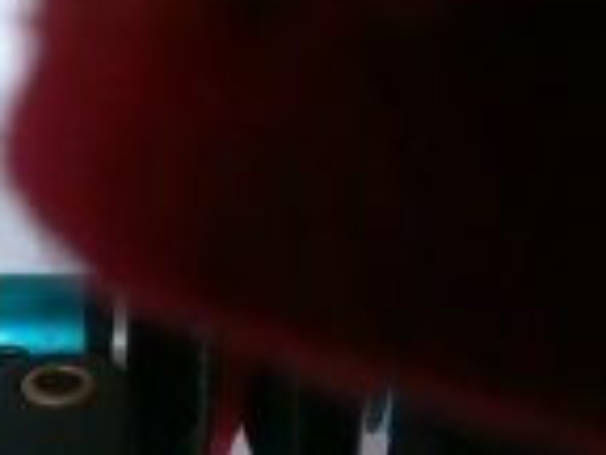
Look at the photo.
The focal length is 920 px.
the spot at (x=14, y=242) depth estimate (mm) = 197
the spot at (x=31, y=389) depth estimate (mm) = 70
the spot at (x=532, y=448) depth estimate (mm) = 76
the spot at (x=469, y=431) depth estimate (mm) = 77
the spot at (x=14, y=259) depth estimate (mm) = 204
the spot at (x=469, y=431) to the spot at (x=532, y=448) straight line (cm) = 0.5
